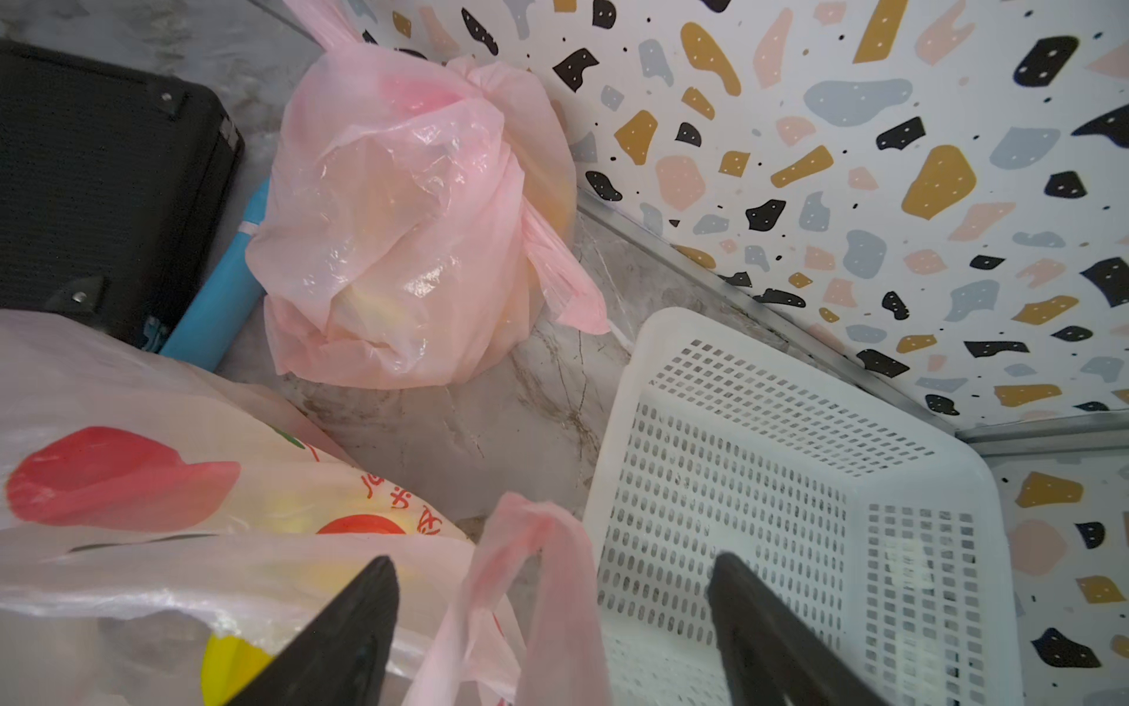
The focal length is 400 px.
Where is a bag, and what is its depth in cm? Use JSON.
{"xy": [409, 253], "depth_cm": 23.5}
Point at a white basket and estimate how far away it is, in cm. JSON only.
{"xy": [754, 459], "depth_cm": 40.0}
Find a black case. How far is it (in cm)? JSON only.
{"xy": [119, 143], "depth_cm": 28.3}
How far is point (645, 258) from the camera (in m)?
0.447
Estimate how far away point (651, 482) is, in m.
0.369
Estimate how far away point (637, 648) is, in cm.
32.8
